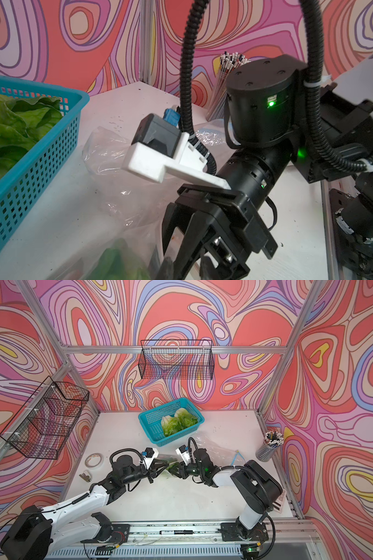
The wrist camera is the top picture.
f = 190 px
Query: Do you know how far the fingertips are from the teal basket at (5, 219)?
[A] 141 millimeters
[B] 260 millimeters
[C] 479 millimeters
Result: B
